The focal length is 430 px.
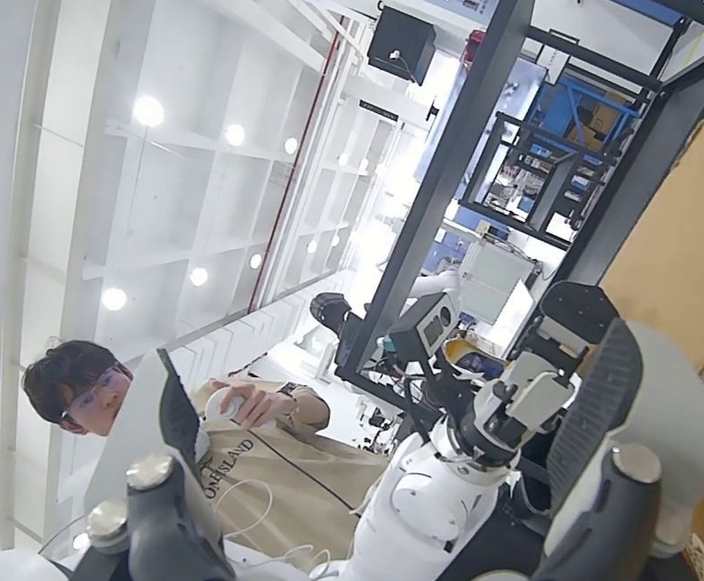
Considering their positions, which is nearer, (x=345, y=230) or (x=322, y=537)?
(x=322, y=537)

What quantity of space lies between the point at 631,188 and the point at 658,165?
98 mm

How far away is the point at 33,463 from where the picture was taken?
4067mm

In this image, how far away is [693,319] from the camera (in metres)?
0.27

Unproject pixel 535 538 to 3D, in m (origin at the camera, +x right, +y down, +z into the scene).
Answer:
(0.376, 0.529, 0.844)

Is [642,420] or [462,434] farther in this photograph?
[462,434]

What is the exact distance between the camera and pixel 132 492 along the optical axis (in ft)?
0.26

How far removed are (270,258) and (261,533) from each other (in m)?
5.18

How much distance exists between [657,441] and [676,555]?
0.02 m

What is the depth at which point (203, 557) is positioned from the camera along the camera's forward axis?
6.8 centimetres

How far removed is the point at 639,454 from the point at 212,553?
2.92 inches

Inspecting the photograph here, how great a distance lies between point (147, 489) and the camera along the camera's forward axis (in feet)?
0.25

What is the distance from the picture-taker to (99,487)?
8.6 cm

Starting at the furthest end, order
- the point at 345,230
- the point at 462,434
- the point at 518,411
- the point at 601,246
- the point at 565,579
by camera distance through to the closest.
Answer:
1. the point at 345,230
2. the point at 601,246
3. the point at 462,434
4. the point at 518,411
5. the point at 565,579

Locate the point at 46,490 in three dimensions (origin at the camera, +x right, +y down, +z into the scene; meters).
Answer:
(-2.804, 1.846, 4.047)

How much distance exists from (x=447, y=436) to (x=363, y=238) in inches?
227.40

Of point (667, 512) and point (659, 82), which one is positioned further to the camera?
point (659, 82)

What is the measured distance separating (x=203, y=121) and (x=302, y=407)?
4328 mm

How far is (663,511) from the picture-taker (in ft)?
0.23

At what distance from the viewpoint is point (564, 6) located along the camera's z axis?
3025 mm

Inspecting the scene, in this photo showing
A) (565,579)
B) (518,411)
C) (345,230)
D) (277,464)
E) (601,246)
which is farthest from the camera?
(345,230)

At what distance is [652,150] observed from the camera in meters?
0.70

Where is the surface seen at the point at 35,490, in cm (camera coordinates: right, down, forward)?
(-292.7, 185.6, 406.9)
